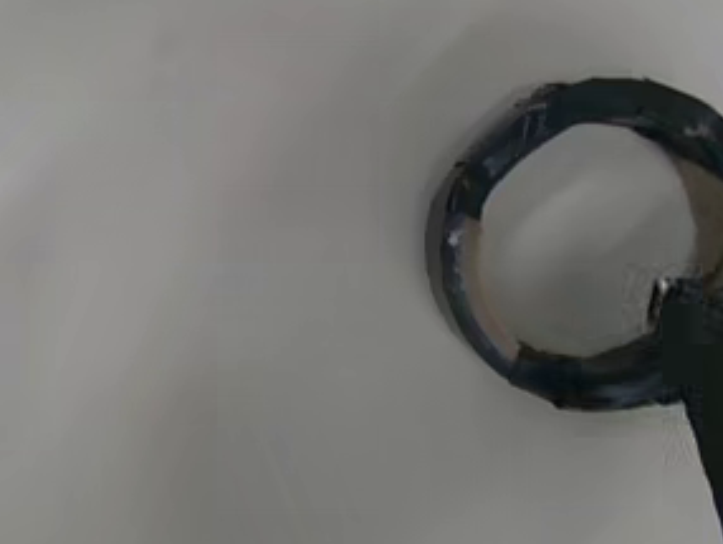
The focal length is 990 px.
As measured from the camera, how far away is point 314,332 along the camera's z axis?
14.2 cm

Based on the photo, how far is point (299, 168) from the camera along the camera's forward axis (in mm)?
141

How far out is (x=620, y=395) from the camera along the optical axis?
5.48 inches

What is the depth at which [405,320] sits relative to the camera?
0.144 m

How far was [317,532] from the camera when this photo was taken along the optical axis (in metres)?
0.142

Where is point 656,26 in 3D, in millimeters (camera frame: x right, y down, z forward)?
(41, -35, 144)

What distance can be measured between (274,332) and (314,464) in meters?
0.019

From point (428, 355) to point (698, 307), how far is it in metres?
0.050

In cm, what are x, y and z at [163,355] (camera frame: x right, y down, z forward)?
(-2.8, 1.2, 13.9)

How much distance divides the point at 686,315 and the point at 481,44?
0.055m

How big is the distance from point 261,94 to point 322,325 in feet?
0.110

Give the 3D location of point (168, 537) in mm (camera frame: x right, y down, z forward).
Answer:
(-27, 37, 139)

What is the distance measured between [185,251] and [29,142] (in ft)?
0.089

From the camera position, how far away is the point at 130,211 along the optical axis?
5.43 inches

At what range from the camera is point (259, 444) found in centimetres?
14.1

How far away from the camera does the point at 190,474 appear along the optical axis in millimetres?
140

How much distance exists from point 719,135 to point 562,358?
0.036 metres

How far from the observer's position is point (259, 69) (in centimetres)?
13.9
